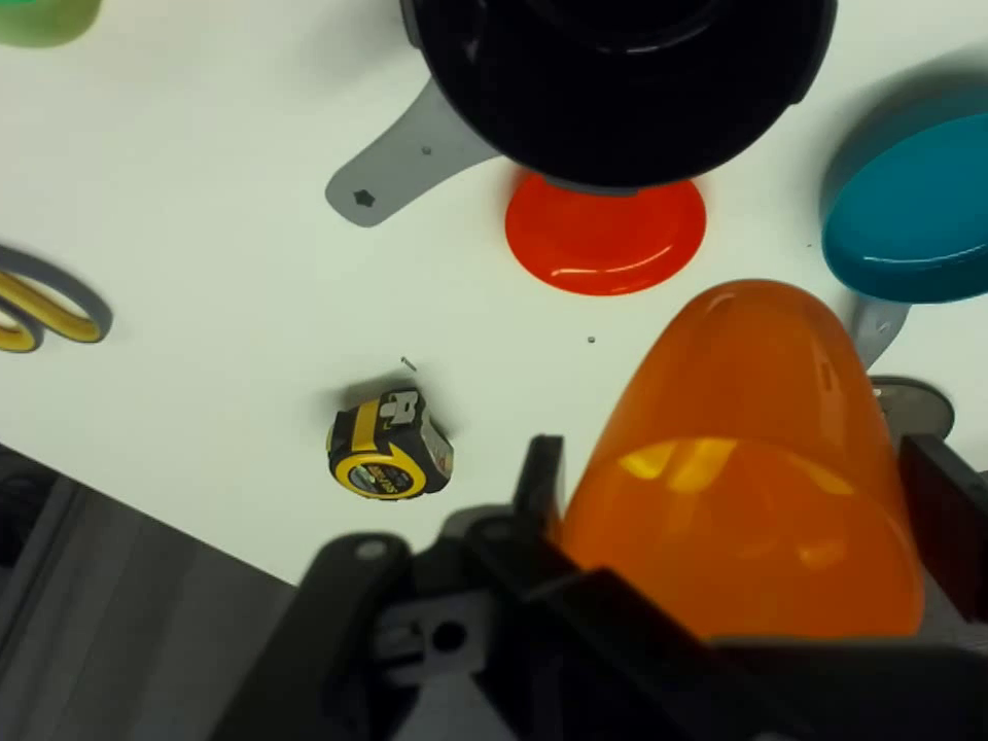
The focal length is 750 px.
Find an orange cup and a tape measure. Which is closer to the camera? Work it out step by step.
Orange cup: pixel (737, 502), depth ≈ 19.1 cm
Tape measure: pixel (389, 451), depth ≈ 47.2 cm
Comparison: 19.1 < 47.2
Closer to the camera: orange cup
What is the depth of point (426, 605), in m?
0.111
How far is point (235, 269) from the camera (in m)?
0.413
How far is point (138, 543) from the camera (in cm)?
164.4
